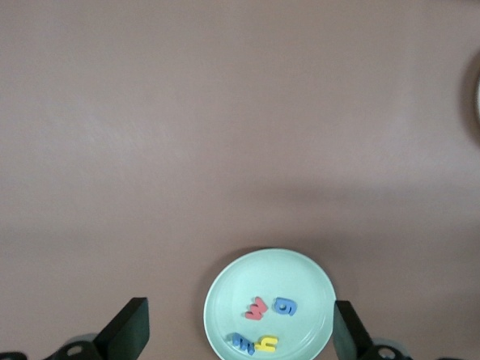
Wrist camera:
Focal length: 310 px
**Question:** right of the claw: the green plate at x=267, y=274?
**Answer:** Yes

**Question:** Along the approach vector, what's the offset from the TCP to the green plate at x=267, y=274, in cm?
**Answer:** 30.6 cm

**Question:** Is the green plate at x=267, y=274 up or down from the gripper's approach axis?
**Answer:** Down

